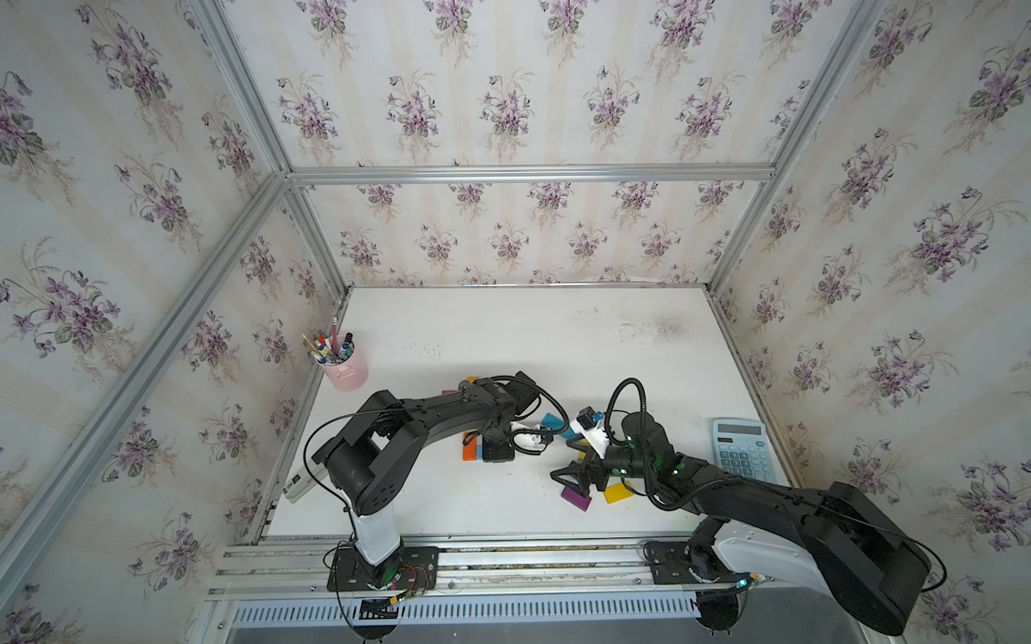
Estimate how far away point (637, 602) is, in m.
0.719
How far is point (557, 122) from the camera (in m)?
0.918
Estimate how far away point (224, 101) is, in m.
0.780
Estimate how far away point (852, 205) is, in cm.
79.4
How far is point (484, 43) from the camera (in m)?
0.796
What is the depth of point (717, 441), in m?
0.894
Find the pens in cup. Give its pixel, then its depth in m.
(335, 349), 0.970 m
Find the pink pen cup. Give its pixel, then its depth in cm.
(350, 374), 94.9 cm
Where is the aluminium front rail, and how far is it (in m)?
(466, 563), 0.764 m
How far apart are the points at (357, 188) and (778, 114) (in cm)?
102.8
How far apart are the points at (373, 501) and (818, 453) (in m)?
0.942
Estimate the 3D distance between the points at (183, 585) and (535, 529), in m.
0.625
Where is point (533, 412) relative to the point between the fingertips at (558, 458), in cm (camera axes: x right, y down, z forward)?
-5.2, -9.7, -1.8
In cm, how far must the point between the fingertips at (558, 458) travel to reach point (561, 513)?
12.2
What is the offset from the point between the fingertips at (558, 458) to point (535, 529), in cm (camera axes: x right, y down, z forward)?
-4.8, 14.2, -1.0
